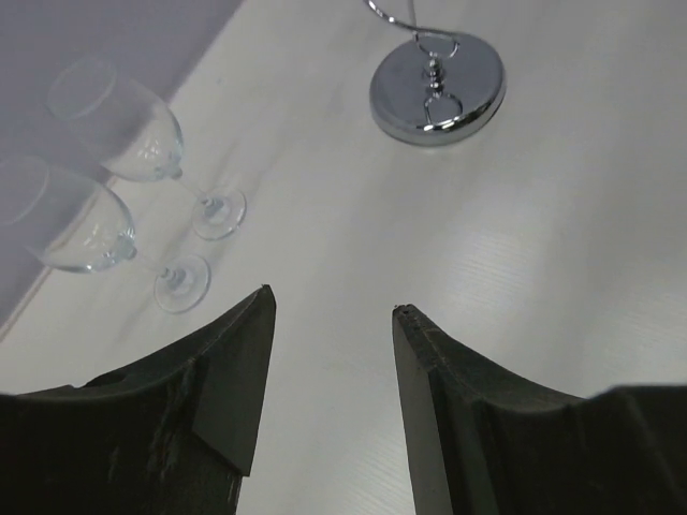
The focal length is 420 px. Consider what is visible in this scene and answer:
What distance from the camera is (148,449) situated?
6.5 cm

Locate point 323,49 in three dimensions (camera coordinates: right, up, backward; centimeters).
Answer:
(-3.0, 27.8, -54.7)

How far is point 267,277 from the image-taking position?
17.25 inches

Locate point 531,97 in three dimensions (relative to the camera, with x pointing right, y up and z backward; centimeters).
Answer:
(19.3, 17.2, -43.3)

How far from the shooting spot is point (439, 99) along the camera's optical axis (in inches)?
17.27

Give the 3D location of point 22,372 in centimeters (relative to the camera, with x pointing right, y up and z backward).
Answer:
(-37.6, -12.8, -48.1)

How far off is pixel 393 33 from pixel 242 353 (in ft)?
1.716

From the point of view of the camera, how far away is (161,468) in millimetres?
69

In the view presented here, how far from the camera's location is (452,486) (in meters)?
0.074

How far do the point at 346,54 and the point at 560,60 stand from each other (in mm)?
250

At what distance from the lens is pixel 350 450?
352 millimetres

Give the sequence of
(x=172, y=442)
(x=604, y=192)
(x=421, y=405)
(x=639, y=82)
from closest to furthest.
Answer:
(x=172, y=442) < (x=421, y=405) < (x=604, y=192) < (x=639, y=82)

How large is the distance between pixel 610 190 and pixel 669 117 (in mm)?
93

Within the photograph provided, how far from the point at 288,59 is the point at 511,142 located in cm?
31.8

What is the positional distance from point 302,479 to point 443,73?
1.387 feet

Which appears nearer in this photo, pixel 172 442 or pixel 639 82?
pixel 172 442

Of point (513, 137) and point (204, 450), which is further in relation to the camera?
point (513, 137)

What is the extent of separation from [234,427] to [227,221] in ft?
1.308

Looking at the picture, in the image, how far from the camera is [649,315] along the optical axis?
328 mm

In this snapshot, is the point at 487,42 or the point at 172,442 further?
the point at 487,42

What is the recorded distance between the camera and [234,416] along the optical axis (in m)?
0.105

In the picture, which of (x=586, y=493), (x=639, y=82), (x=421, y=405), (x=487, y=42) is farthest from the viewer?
(x=487, y=42)

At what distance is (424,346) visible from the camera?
0.347 ft
